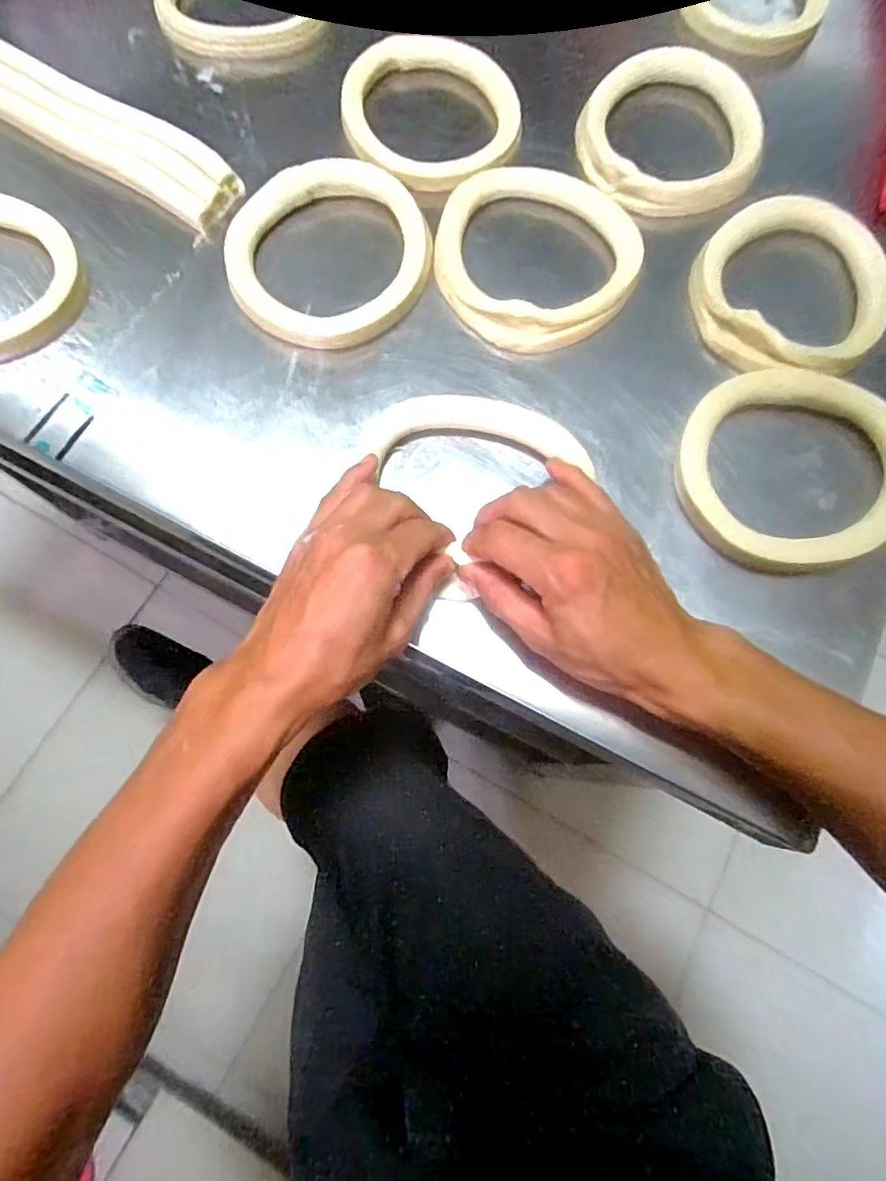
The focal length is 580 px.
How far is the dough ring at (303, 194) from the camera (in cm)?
42.8
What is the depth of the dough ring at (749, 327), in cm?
41.7
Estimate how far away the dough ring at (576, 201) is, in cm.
42.7
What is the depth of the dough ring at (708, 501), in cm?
38.3
